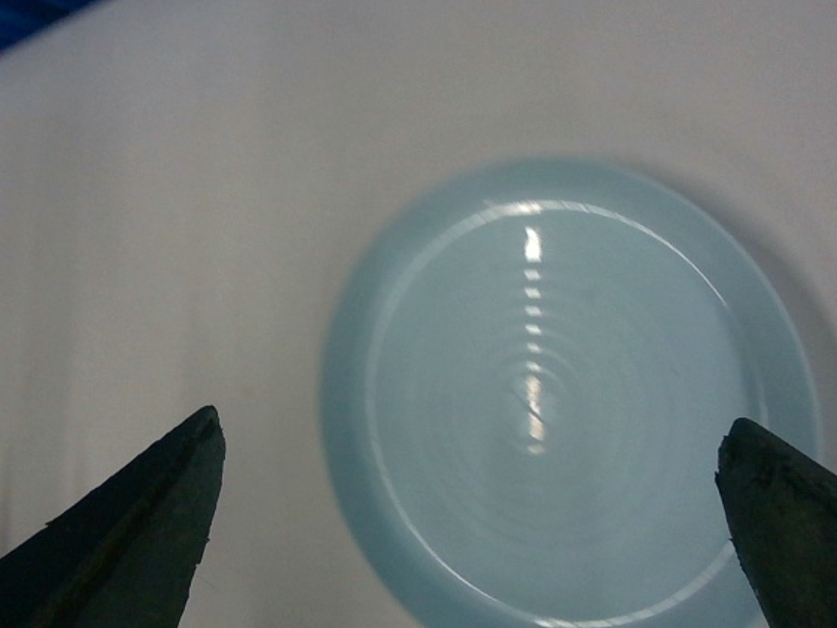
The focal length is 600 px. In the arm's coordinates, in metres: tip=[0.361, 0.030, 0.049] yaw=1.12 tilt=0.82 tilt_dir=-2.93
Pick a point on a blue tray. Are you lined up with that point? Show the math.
Blue tray: pixel (570, 394)
Spot straight below the gripper: (650, 392)
Gap right in the picture ≈ -0.029 m
Gap up in the picture ≈ -0.003 m
Picture right, in the arm's axes = (cos(yaw), sin(yaw)) = (cos(1.12), sin(1.12)) = (0.436, 0.900)
Picture up, in the arm's axes = (-sin(yaw), cos(yaw)) = (-0.900, 0.436)
Move = gap right × picture right + gap up × picture up = -0.029 × (0.436, 0.900) + (-0.003) × (-0.900, 0.436) = (-0.010, -0.027) m
New position = tip + move = (0.361, 0.030) + (-0.010, -0.027) = (0.351, 0.003) m
Length of the move = √((-0.010)² + (-0.027)²) = 0.029 m
Lined up (within 0.02 m)? 0.029 ≥ 0.02, so no
